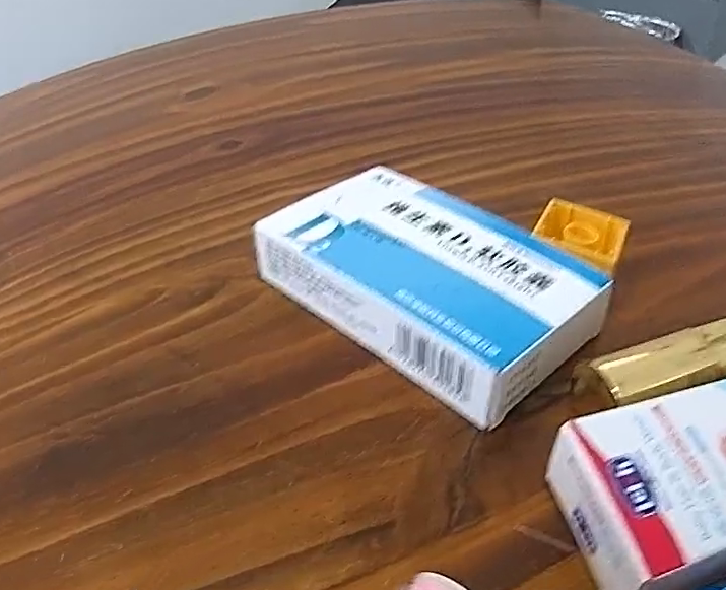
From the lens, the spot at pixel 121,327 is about 22.1 cm away.
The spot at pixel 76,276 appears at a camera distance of 25.2 cm.
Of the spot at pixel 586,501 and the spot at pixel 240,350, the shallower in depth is the spot at pixel 586,501.
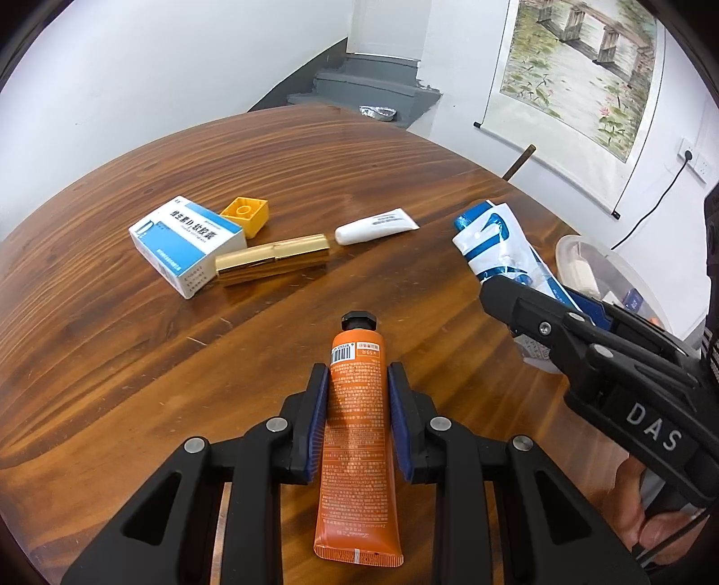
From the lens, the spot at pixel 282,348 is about 15.8 cm away.
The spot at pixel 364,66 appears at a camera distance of 140.0 cm.
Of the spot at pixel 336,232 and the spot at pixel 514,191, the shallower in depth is the spot at pixel 336,232.
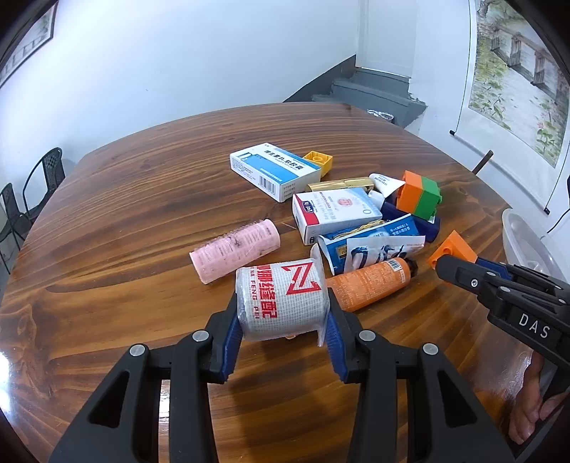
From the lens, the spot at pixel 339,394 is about 10.4 cm away.
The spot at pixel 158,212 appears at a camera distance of 22.9 cm.
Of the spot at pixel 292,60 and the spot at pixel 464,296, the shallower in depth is the spot at pixel 464,296.
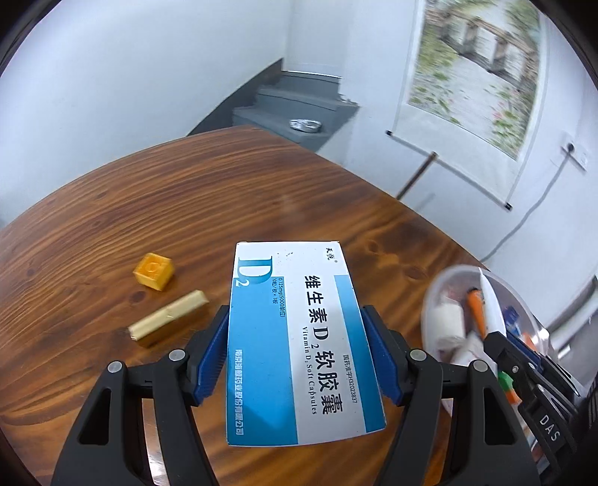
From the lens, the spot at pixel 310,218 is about 32.2 cm away.
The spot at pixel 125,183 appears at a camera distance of 36.7 cm.
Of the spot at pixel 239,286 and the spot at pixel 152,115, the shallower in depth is the spot at pixel 239,286.
